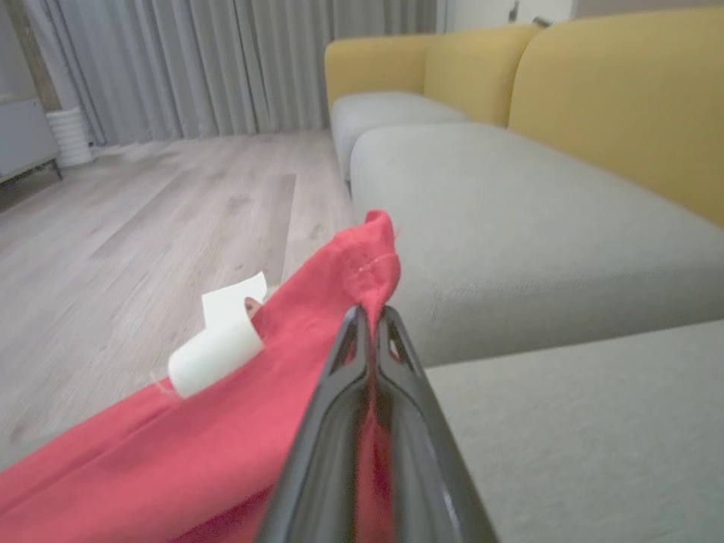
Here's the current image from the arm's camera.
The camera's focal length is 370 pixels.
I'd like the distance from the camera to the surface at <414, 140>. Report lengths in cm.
109.4 cm.
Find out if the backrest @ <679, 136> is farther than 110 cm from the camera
no
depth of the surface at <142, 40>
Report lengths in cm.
Looks like 285.4 cm.
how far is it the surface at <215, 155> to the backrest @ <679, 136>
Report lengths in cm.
That's roughly 259.0 cm.
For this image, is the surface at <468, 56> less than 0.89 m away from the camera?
no
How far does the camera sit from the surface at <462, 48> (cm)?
Close to 173.7 cm.
